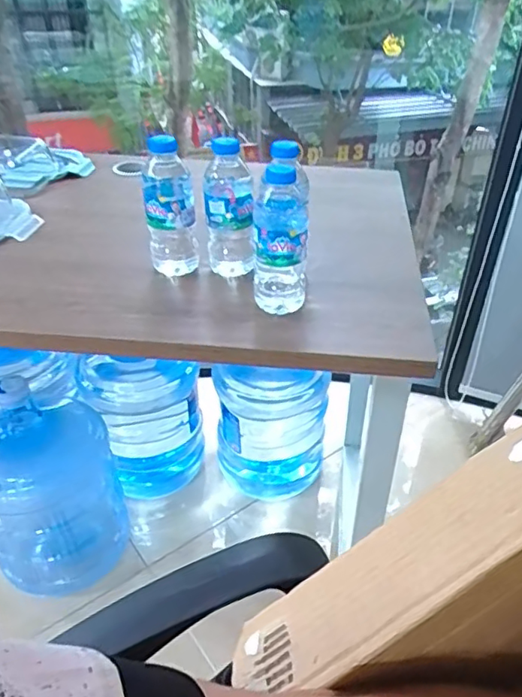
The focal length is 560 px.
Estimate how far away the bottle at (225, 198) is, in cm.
69.2
